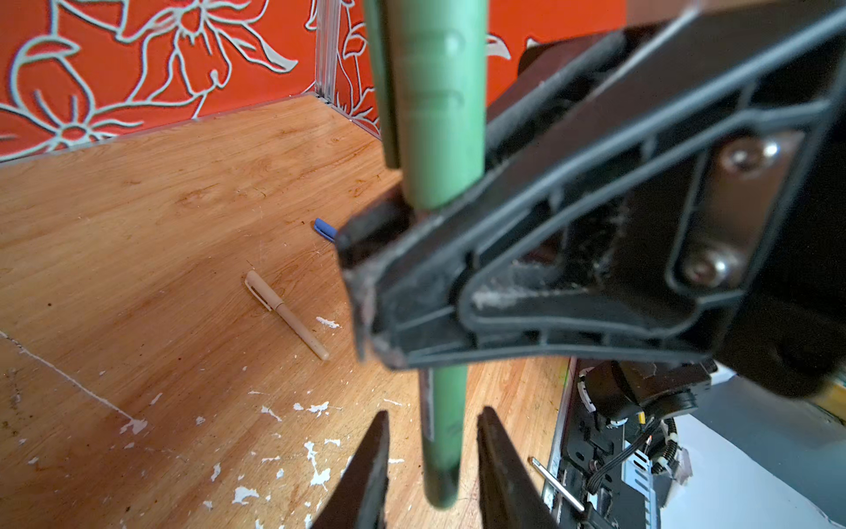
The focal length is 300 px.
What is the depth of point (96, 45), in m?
0.395
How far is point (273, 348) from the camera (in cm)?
32.2
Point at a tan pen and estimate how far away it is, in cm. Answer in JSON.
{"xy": [260, 289], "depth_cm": 34.8}
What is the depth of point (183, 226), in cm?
38.0
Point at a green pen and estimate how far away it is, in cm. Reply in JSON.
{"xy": [427, 39], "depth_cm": 3.6}
